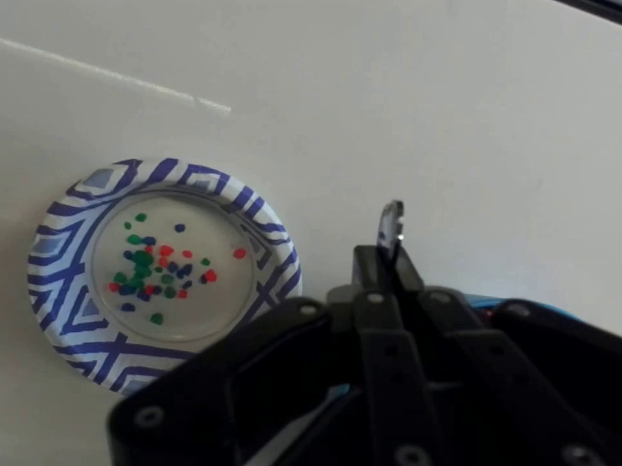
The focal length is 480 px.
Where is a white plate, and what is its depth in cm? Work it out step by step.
Position in the image: (51, 274)
Opposite edges: (39, 324), (260, 196)
Size in the image = sqrt((260 - 39)^2 + (324 - 196)^2) = 255 px
Actual size ≈ 14.2 cm
Depth = focal length * actual size / size in the image = 480 * 14.2 / 255 = 26.7 cm
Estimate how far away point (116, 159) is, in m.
0.275
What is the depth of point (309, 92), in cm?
26.9
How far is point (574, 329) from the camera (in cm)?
11.3
